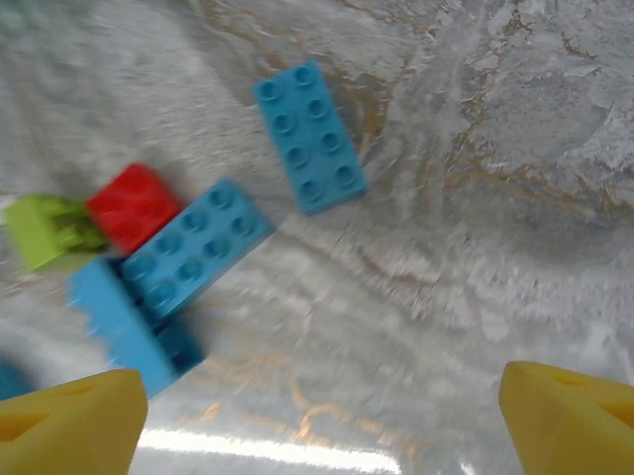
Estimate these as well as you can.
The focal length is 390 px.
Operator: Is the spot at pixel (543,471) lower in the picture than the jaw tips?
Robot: yes
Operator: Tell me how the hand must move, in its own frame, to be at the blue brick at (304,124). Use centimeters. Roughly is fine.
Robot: left 1, up 4, forward 11
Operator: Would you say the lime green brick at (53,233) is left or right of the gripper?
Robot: left
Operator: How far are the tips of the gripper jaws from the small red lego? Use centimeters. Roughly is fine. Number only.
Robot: 13
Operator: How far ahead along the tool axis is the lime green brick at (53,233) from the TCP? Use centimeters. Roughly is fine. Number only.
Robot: 9
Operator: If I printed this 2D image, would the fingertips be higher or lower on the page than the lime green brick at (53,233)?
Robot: lower
